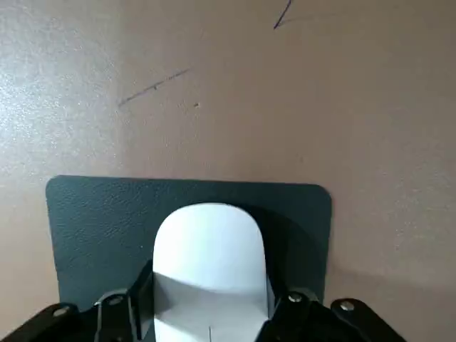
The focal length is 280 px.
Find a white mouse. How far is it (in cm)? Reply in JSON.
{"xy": [211, 295], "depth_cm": 12.7}
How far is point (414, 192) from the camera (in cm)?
13.9
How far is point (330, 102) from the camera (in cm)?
13.5
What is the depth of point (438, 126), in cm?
13.1
